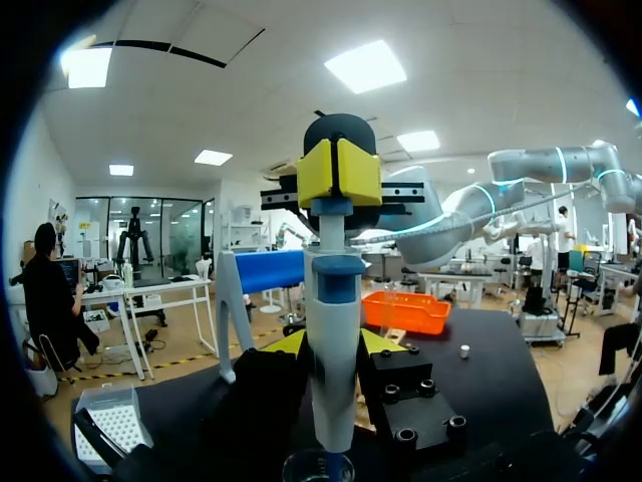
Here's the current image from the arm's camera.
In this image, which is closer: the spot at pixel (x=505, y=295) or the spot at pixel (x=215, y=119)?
spot at pixel (x=215, y=119)
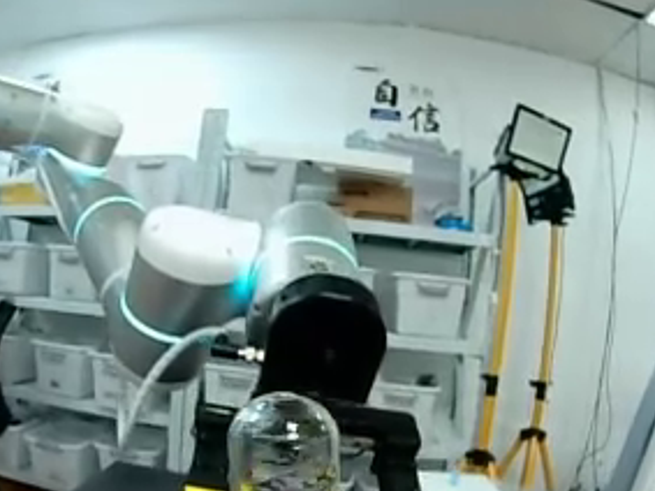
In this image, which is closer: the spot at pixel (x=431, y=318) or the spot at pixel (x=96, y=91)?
spot at pixel (x=431, y=318)
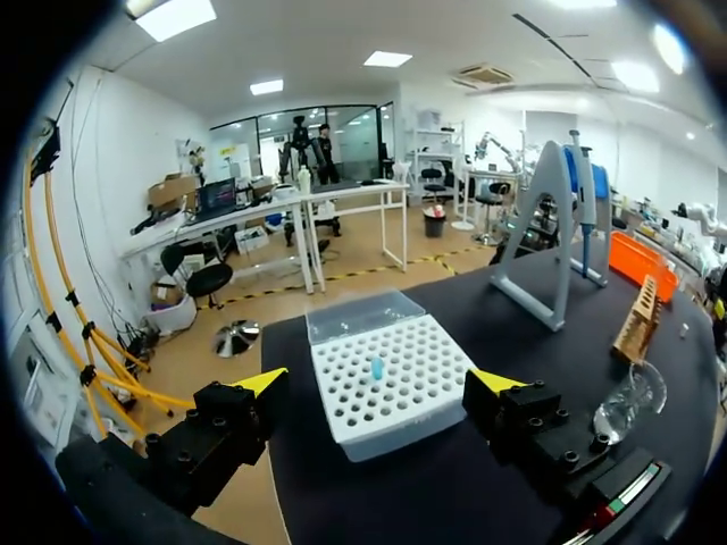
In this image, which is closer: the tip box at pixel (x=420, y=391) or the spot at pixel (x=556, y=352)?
tip box at pixel (x=420, y=391)
